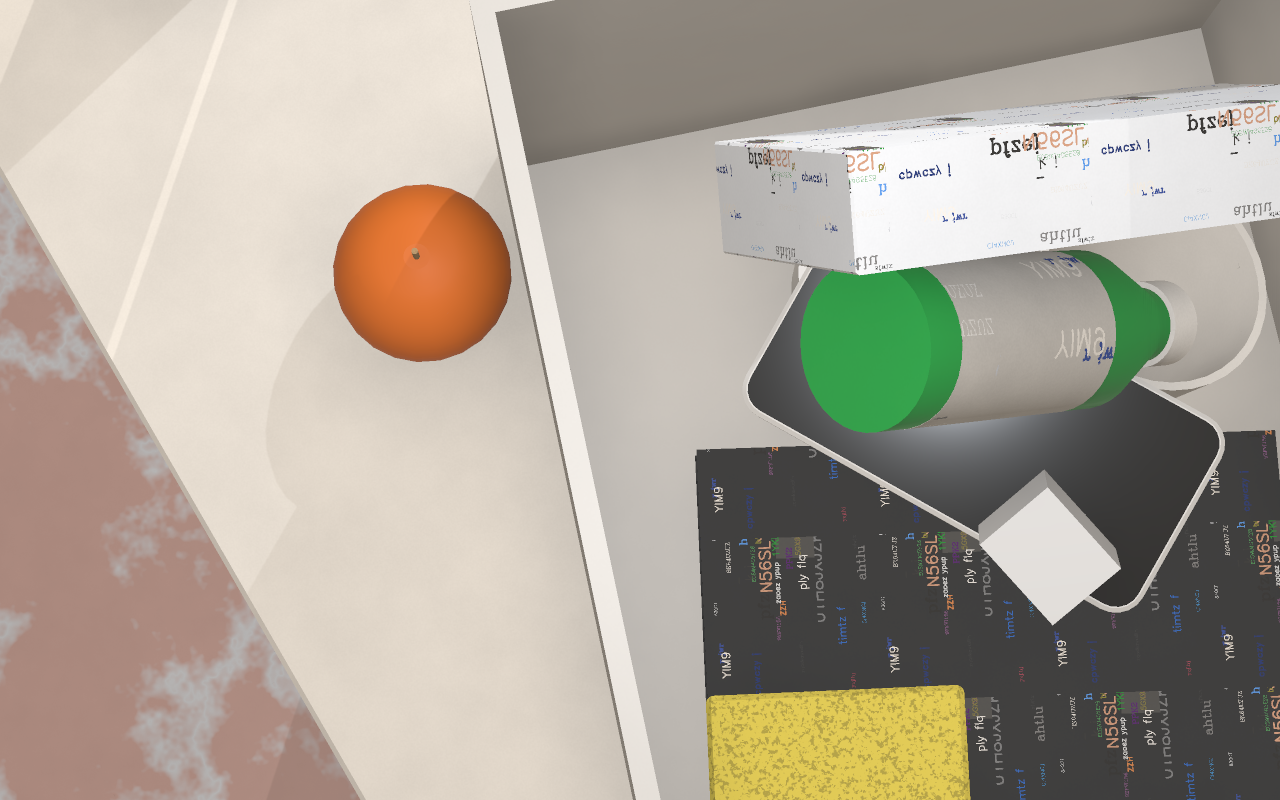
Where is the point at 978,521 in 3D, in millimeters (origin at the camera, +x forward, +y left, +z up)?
(959, -117, -42)

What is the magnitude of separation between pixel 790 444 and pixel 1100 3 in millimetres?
211

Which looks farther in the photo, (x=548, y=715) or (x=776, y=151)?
(x=548, y=715)

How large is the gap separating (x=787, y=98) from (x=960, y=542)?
190 millimetres

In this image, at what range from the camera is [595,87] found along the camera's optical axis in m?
1.028

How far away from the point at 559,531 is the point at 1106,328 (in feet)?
0.923

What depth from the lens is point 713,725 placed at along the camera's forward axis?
3.293 feet

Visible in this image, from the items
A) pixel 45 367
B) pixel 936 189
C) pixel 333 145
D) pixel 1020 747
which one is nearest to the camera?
pixel 936 189

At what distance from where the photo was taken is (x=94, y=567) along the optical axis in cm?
201.8

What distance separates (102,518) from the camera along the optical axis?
202.3cm

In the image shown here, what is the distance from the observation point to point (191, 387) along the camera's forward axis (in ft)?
3.651

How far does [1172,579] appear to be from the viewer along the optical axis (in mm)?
1068

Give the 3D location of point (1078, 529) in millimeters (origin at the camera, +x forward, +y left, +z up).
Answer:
(925, -147, -43)

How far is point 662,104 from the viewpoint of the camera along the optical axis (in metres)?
1.073

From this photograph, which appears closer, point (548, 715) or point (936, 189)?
point (936, 189)

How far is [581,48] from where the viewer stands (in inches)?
38.31

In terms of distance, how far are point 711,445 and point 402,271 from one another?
14.6 cm
